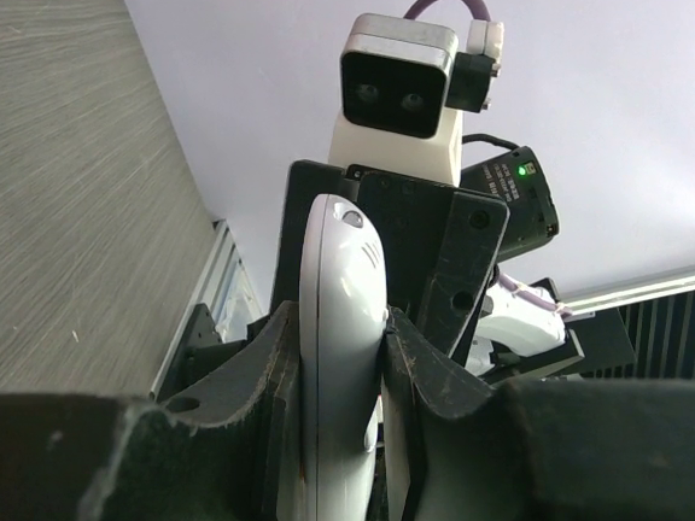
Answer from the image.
What's nearer the camera in this picture, the spot at (x=150, y=381) or the spot at (x=580, y=262)? Tell me briefly.
Answer:
Pretty sure it's the spot at (x=150, y=381).
Compute the depth of the spot at (x=290, y=503) in camera coordinates. Tell me briefly.
Answer:
The depth is 9.6cm.
If I drew a straight line from the spot at (x=290, y=503) to the spot at (x=580, y=262), how long would it be? Tell me briefly.
Answer:
It's about 83.0cm.
Out of the spot at (x=247, y=391) and the spot at (x=297, y=11), which one is the farther away? Tell me briefly.
Answer:
Looks like the spot at (x=297, y=11).
How far is the spot at (x=115, y=373) located from the spot at (x=247, y=391)? Tell me briefly.
Answer:
roughly 34.1cm
